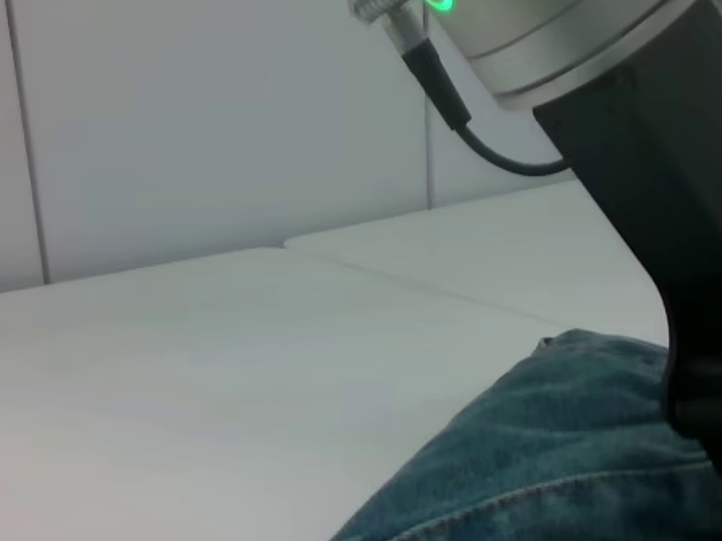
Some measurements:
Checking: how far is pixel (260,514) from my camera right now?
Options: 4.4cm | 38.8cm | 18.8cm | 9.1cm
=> 38.8cm
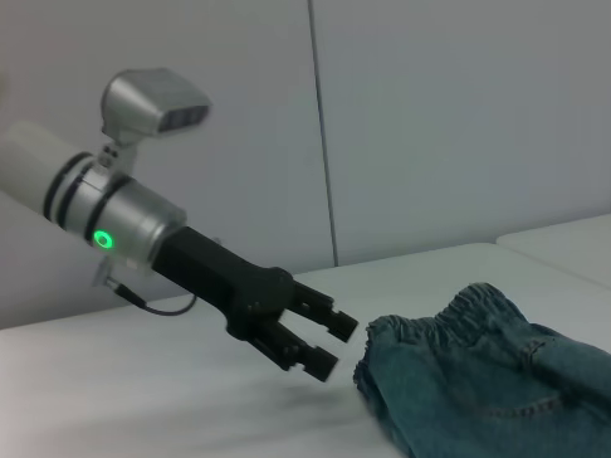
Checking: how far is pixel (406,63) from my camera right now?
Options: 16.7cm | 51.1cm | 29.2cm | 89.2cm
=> 89.2cm
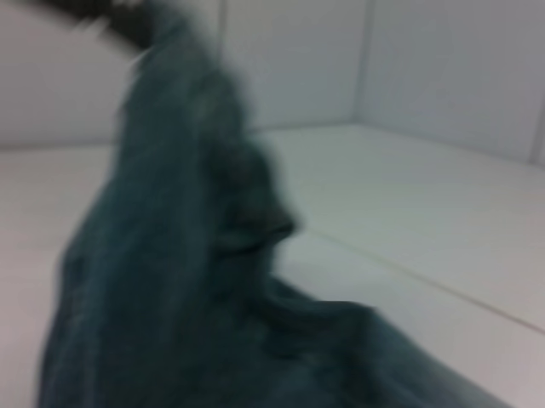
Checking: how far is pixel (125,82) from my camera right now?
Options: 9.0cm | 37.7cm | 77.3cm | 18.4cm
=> 77.3cm
